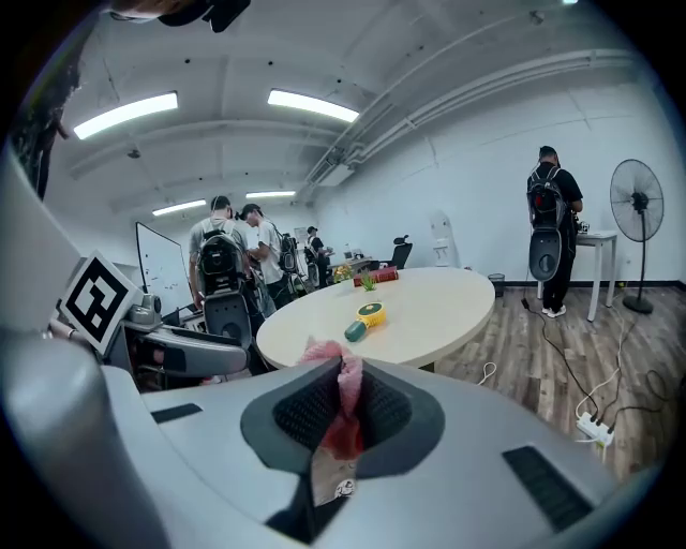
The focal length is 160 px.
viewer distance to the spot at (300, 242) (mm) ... 5099
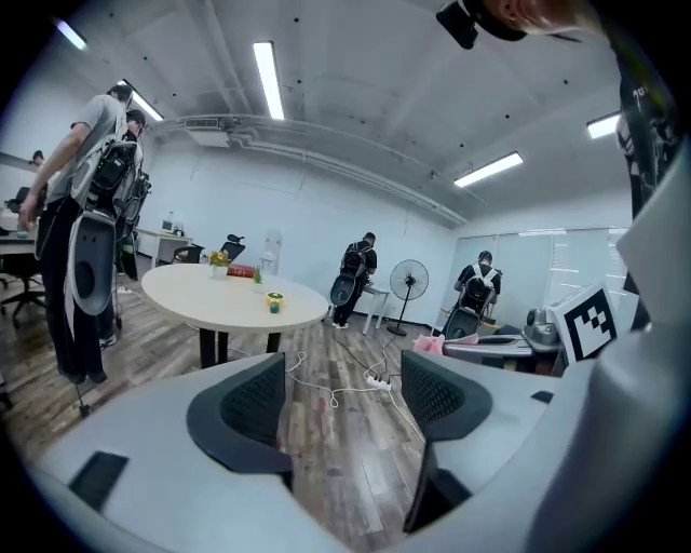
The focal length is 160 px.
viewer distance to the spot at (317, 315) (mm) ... 701
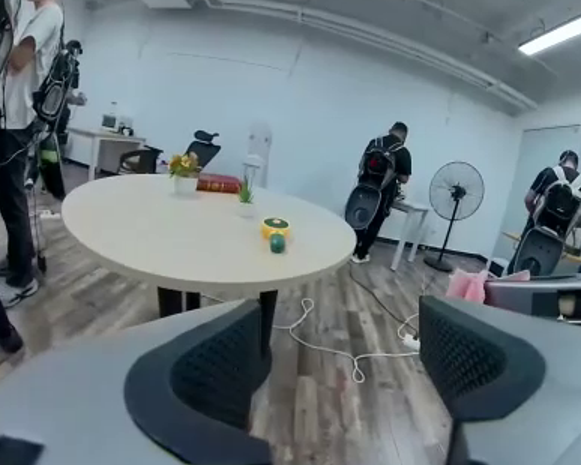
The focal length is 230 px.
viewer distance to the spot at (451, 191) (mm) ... 2468
